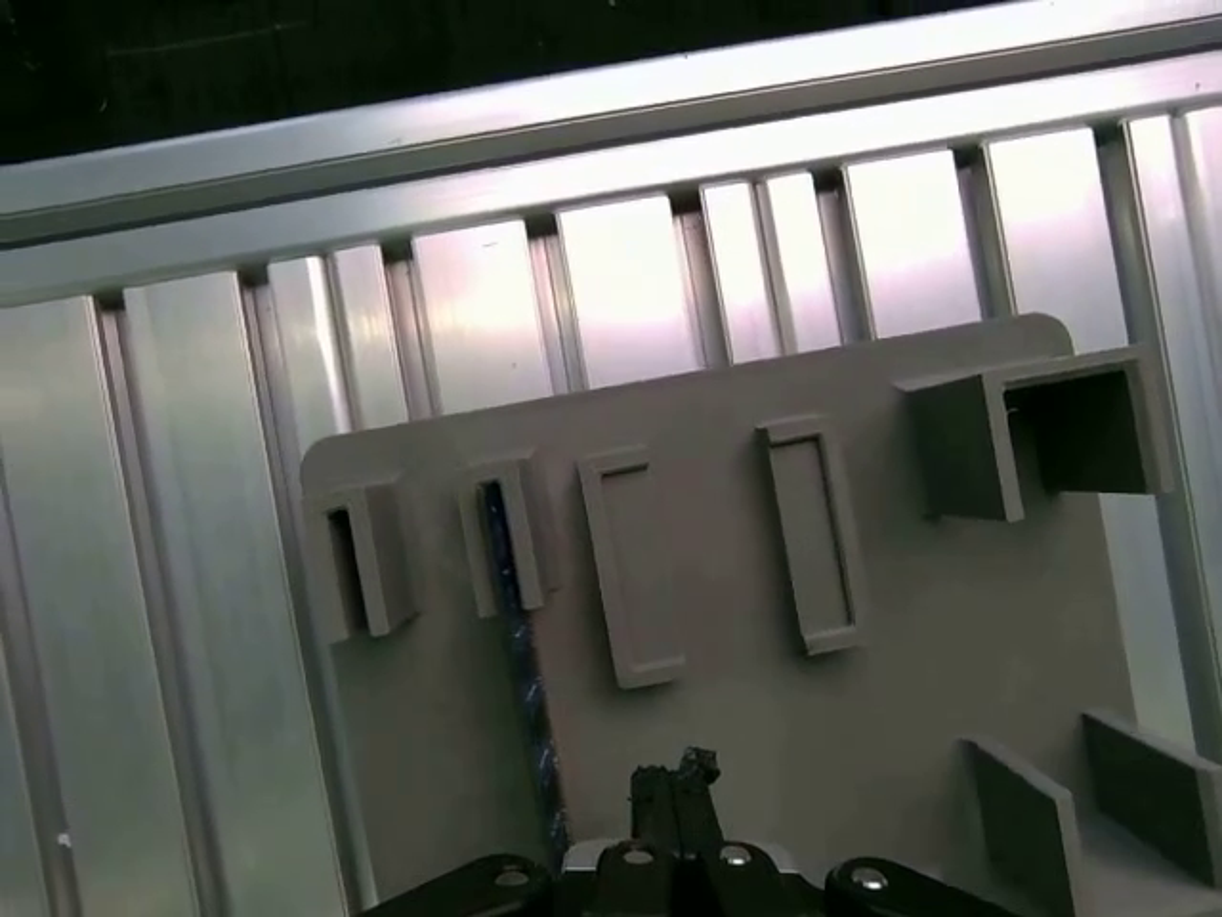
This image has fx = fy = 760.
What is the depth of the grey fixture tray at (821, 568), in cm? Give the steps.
True size ≈ 20.7 cm
Edges: (347, 730), (1115, 615)
Size in the image = √((1115 − 347)² + (730 − 615)²) = 777 px
Distance = focal length × true size / size in the image = 760 × 20.7 / 777 = 20.2 cm
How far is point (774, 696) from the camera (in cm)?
19.9
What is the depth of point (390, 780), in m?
0.199
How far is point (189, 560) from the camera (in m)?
0.201
